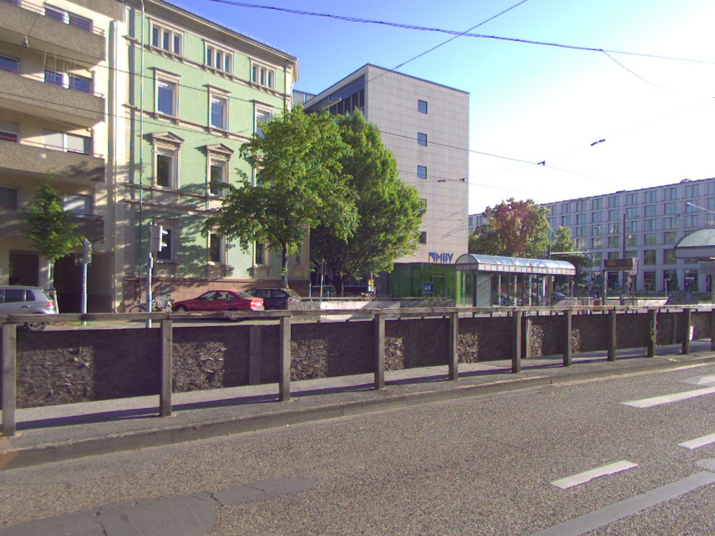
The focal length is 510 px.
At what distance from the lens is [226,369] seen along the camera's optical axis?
5.62 m

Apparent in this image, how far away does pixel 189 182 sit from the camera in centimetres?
2819

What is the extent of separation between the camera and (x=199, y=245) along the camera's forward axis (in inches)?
1126

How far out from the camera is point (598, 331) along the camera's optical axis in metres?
10.2

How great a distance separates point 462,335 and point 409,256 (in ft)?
149

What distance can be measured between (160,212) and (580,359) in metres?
23.1

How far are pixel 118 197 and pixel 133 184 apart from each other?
114cm

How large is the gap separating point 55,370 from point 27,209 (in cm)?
1779

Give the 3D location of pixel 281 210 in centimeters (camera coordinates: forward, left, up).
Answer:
(2625, 400, 288)

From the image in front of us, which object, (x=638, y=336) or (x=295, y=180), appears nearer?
(x=638, y=336)

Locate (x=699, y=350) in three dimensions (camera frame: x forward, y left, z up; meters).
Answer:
(11.48, -7.26, -1.71)

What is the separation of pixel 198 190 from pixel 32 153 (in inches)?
365

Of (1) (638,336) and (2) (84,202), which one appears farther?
(2) (84,202)

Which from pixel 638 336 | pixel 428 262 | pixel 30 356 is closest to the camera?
pixel 30 356

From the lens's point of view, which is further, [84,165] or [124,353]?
[84,165]

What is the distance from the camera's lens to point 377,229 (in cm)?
3589

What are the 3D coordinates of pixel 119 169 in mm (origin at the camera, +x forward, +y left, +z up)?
(25008, 12165, 4834)

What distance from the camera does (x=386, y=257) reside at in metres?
42.2

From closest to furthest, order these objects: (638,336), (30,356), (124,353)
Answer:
(30,356)
(124,353)
(638,336)

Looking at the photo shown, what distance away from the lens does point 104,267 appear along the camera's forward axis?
25030mm

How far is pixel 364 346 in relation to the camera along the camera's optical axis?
22.4ft

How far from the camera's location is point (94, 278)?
25.9 m

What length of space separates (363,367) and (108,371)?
3243 millimetres
